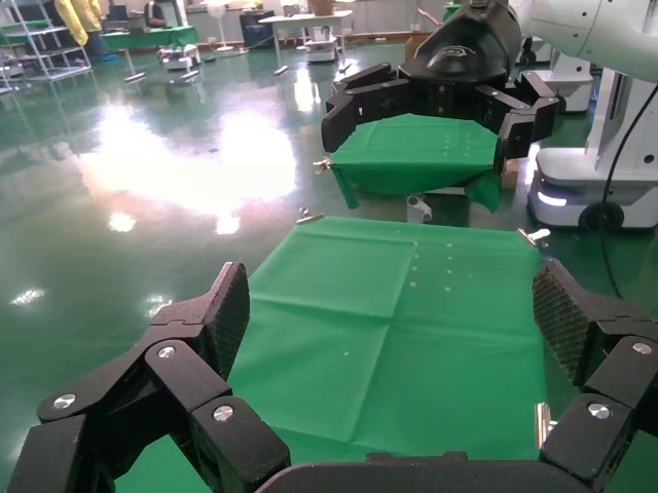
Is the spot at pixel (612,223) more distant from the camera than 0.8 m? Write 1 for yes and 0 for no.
1
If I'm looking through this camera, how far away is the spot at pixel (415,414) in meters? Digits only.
0.639
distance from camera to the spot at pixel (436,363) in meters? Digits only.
0.711
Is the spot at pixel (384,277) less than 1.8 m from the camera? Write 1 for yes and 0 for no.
1
